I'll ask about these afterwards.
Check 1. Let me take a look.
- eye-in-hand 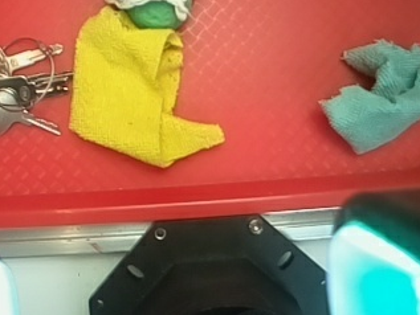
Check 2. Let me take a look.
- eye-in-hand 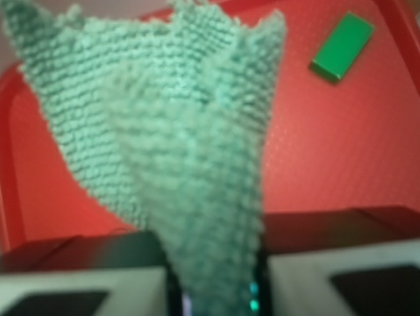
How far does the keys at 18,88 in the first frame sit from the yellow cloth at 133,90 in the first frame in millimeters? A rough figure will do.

76 mm

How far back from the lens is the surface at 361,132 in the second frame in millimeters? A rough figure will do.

248 mm

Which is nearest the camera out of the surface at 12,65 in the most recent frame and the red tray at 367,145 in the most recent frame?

the red tray at 367,145 in the most recent frame

